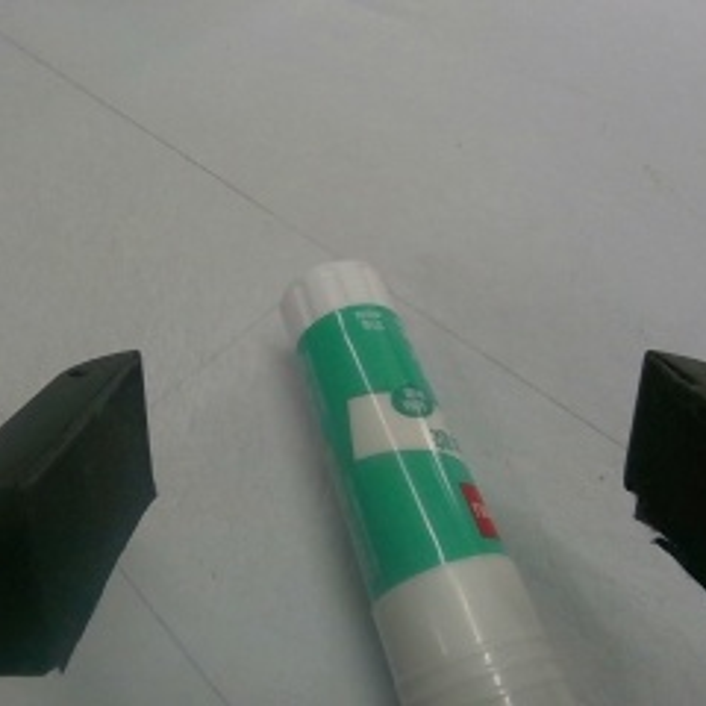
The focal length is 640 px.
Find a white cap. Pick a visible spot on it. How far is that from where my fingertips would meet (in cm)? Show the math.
Where the fingertips would meet: pixel (382, 389), depth ≈ 11.2 cm
White cap: pixel (339, 295), depth ≈ 13.9 cm
Ahead = object depth - fingertip depth = 13.9 - 11.2 = 2.7 cm
Right of the fingertips ≈ -0.7 cm
Down from the fingertips ≈ -1.9 cm
Total distance = sqrt(ahead^2 + right^2 + down^2) = sqrt(2.7^2 + (-0.7)^2 + (-1.9)^2) = 3.4 cm
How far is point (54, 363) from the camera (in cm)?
16.6
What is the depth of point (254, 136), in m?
0.215
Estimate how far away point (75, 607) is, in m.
0.074
